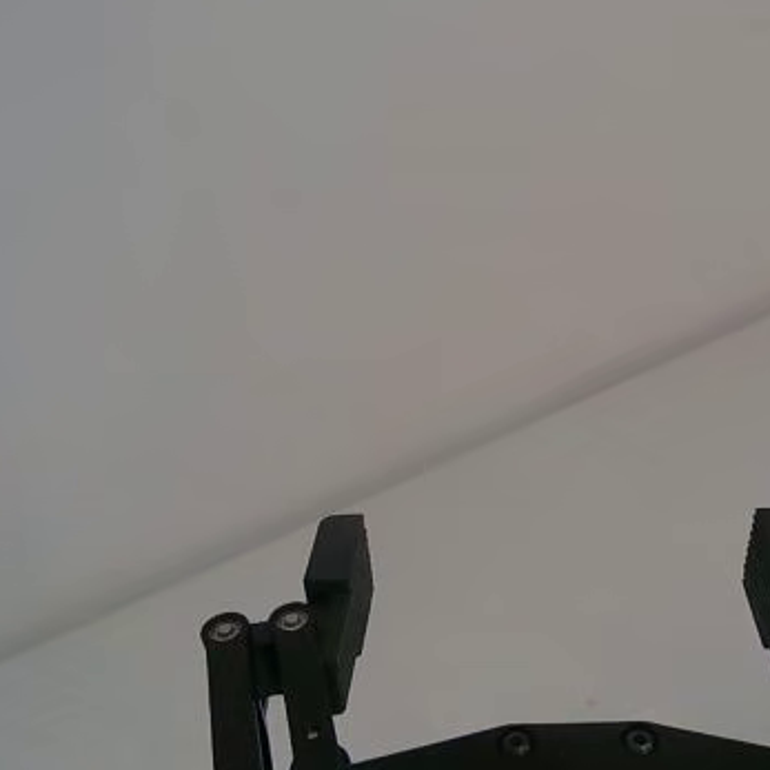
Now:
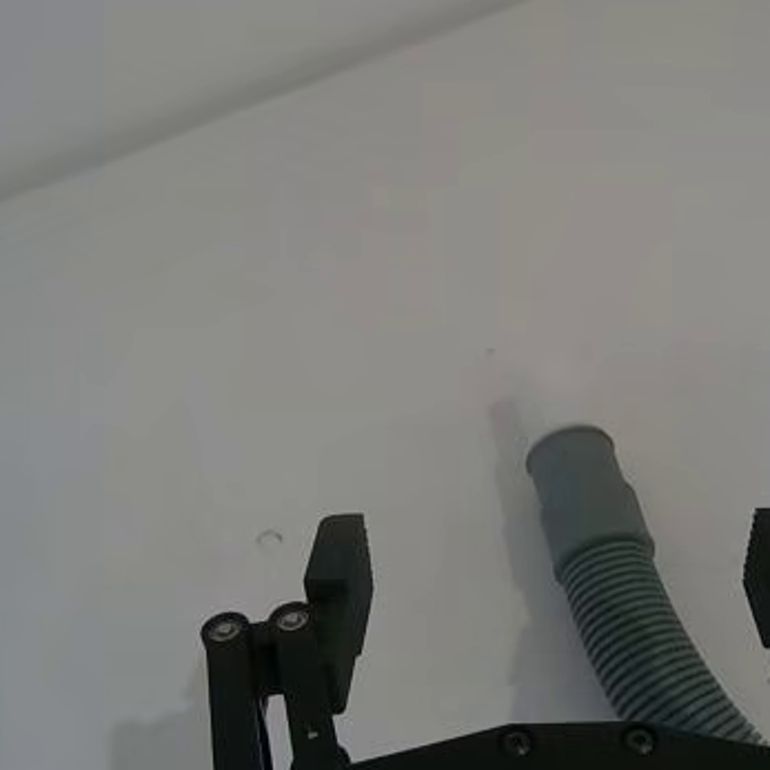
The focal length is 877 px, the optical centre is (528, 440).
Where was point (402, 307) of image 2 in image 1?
[504, 664]
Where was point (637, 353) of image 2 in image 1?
[728, 695]
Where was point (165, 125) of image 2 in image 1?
[295, 518]
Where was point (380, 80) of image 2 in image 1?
[476, 468]
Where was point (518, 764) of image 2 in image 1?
on the gripper
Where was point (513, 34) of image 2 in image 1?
[588, 421]
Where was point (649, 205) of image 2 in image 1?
[722, 556]
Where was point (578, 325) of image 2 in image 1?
[668, 671]
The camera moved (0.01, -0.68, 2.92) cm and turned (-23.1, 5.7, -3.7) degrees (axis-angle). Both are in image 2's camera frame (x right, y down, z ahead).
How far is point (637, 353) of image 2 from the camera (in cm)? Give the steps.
Match in image 1: (728, 695)
Lens distortion: small
Corrected for the turn = (728, 695) rotated by (23.1, -5.7, 3.7) degrees = (627, 342)
Parallax in y = 342 - 353 = -11 px
Pixels from centre = 342 - 440 = -98 px
Depth = (focal length * move down - pixels from centre * move ahead) / parallax = (877 * (-0.68) - (-98) * 2.92) / (-11) = (-596.36 - (-286.16)) / (-11) = -310.2 / (-11) = 28.2 cm
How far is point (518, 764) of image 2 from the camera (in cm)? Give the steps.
Match in image 1: it moves with the camera, so can't triangulate
Depth by eye ~ 10.6 cm
